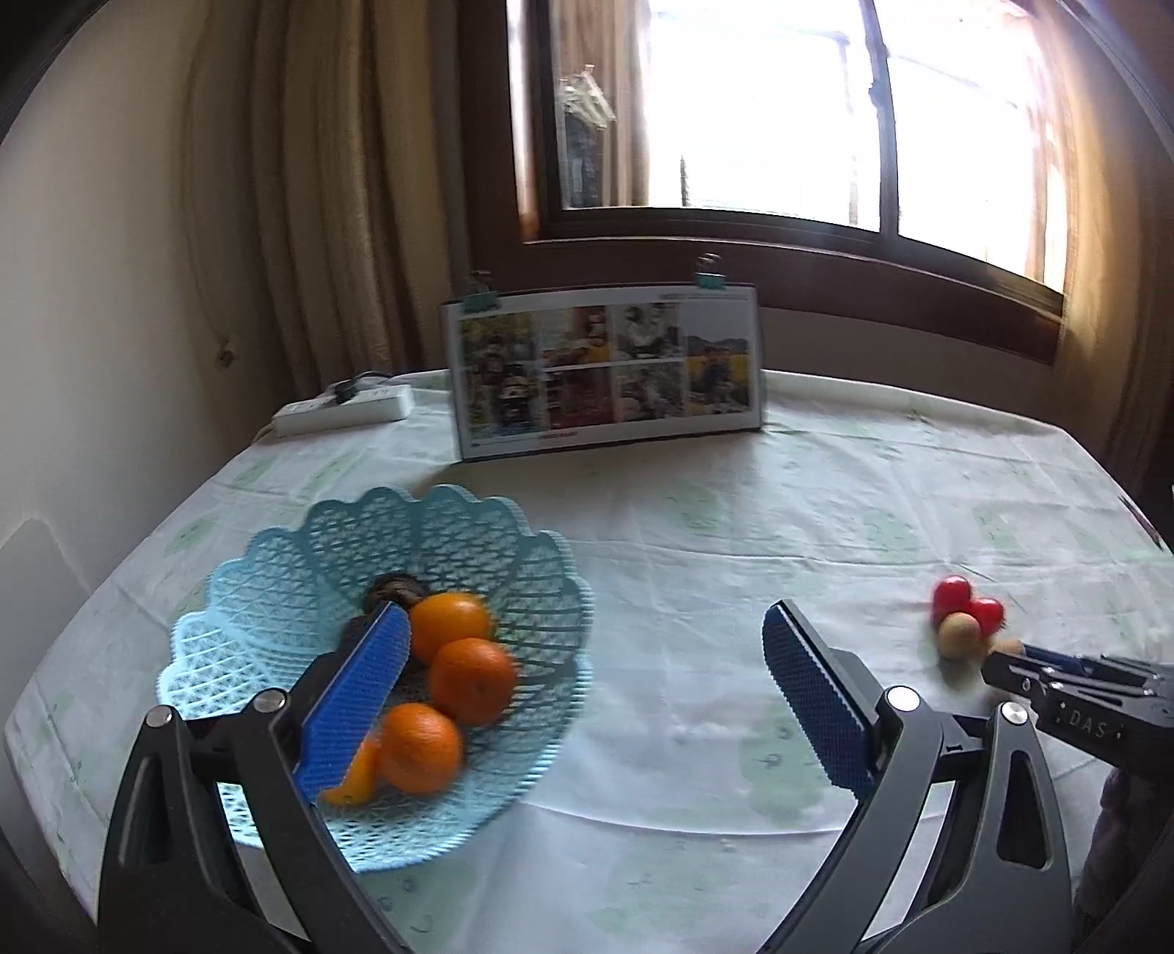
Query: Tell me how wide the clipped photo board is. In inches, please.
Result: 5.6 in
Query: Depth reading at the white power strip? In inches, please.
Result: 18.9 in
Query: Of the two, the light-blue lattice basket and the clipped photo board, which is closest to the camera?
Result: the light-blue lattice basket
Query: Kindly provide the distance between the white power strip near (345, 408) and the clipped photo board near (610, 371). In inches, please.
Result: 12.5 in
